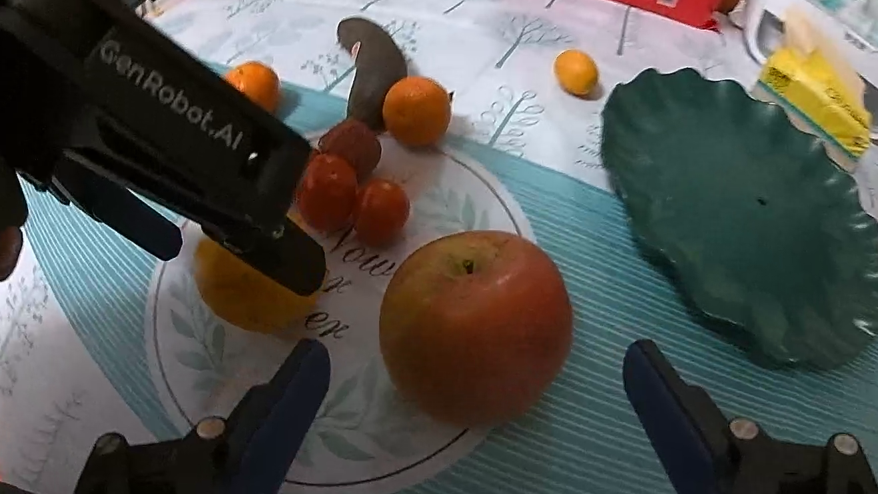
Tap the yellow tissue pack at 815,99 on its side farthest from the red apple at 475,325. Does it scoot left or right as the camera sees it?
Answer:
left
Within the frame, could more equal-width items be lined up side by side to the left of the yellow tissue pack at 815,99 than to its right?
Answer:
yes
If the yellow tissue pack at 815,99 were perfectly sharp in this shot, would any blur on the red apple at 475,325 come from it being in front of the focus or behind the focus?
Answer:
in front of the focus
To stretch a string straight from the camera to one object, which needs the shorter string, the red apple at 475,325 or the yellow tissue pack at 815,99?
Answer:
the red apple
